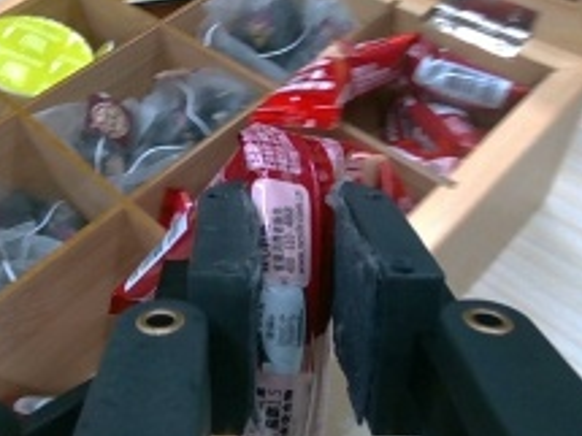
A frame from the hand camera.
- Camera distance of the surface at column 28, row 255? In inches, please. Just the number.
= 8.0
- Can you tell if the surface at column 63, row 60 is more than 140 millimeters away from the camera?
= Yes.
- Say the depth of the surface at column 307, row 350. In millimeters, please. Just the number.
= 87
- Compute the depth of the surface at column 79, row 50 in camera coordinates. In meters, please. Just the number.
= 0.262
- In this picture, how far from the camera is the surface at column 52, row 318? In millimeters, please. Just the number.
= 179
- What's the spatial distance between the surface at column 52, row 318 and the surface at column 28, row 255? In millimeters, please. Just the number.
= 36
